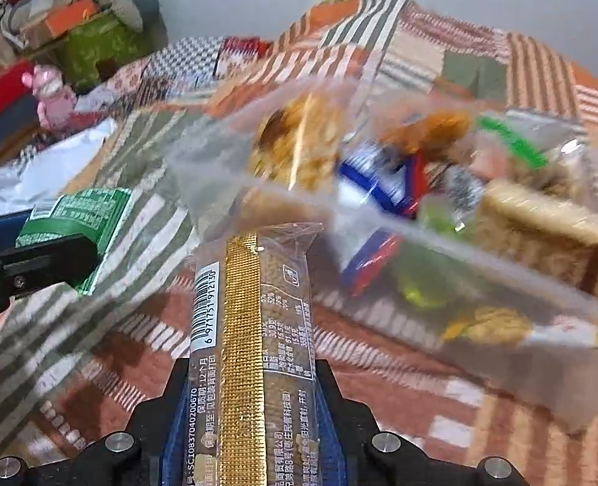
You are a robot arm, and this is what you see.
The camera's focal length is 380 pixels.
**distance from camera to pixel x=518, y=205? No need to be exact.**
14 cm

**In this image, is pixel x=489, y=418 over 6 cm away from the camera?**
yes

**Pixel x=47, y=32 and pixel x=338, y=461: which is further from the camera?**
pixel x=47, y=32

